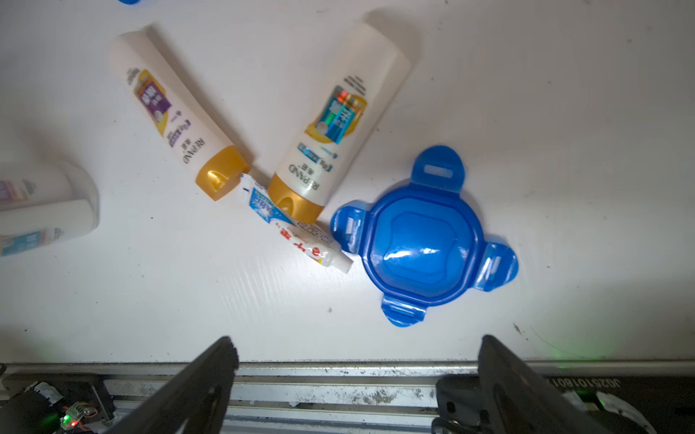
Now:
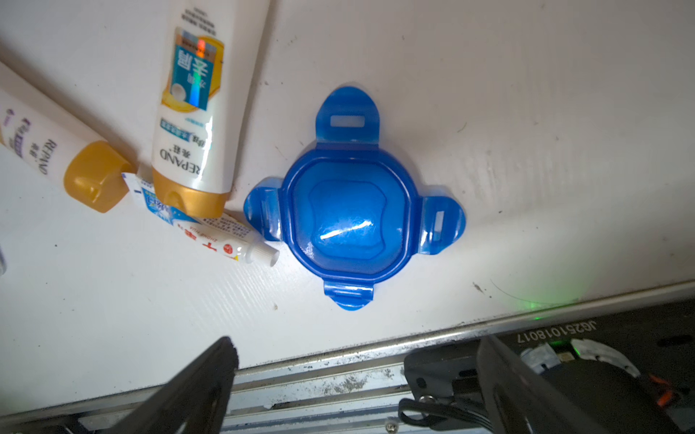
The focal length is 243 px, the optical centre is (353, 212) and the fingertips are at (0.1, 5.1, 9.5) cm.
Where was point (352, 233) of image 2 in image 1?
[420, 259]
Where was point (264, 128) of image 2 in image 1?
[365, 162]
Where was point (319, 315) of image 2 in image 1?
[367, 326]
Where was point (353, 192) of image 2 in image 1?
[429, 226]
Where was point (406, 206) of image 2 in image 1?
[472, 246]
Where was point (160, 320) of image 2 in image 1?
[221, 301]
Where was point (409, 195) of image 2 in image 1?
[477, 238]
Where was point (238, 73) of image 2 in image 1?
[367, 122]
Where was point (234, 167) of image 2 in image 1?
[335, 187]
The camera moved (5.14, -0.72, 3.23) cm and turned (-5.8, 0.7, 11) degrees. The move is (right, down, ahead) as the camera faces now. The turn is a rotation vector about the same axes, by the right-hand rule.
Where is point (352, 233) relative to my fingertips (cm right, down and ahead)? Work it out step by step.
Match in image 1: (420, 259)
Lens distortion: small
Corrected for the turn = (420, 259) rotated by (5.8, -0.7, -11) degrees = (421, 221)
Parallax in x = 421 - 352 = 69 px
Pixels from centre = 421 - 353 = 68 px
Depth = (focal length × move right - pixels from centre × move ahead) / parallax = (243 × 5.14 - 68 × 3.23) / 69 = (1249.02 - 219.64) / 69 = 1029.38 / 69 = 14.9 cm
Right of the camera = (x - centre x) × depth / focal length = (352 - 353) × 14.9 / 243 = -0.1 cm
Down from the camera = (y - centre y) × depth / focal length = (233 - 212) × 14.9 / 243 = 1.3 cm
From the fingertips = (right, down, depth) - fingertips = (-0.1, 1.3, 14.9) - (0.1, 5.1, 9.5) = (-0.2, -3.8, 5.4) cm
Between the fingers? no
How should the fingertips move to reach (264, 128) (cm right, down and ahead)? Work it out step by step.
Match in image 1: (365, 162)
Lens distortion: small
Corrected for the turn = (365, 162) rotated by (5.8, -0.7, -11) degrees = (350, 135)
Parallax in x = 350 - 264 = 86 px
Pixels from centre = 350 - 353 = -3 px
Depth = (focal length × move right - pixels from centre × move ahead) / parallax = (243 × 5.14 - (-3) × 3.23) / 86 = (1249.02 - (-9.69)) / 86 = 1258.71 / 86 = 14.6 cm
Right of the camera ≈ -5.4 cm
Down from the camera ≈ -4.7 cm
From the fingertips = (right, down, depth) - fingertips = (-5.4, -4.7, 14.6) - (0.1, 5.1, 9.5) = (-5.5, -9.8, 5.1) cm
Between the fingers? no
